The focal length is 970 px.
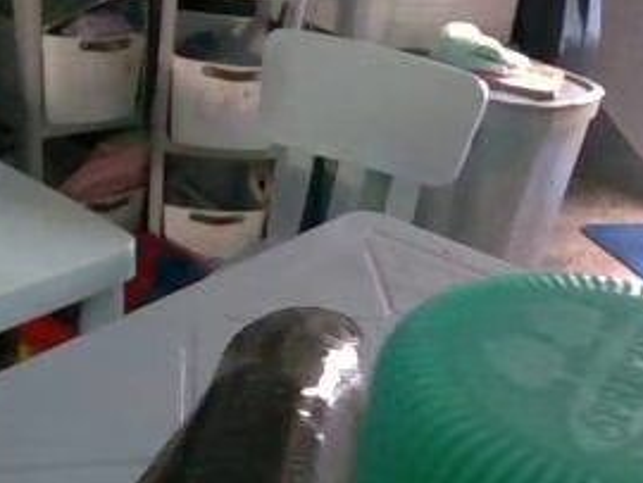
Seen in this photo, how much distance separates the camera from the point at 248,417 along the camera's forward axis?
2.70 inches

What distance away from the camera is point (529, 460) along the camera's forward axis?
58 millimetres

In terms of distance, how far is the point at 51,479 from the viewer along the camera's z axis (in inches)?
14.54

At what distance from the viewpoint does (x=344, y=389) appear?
0.07 meters

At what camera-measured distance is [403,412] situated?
0.07 meters

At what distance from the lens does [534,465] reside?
0.06 metres

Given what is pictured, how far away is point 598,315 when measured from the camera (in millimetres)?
73

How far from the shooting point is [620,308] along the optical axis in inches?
2.90
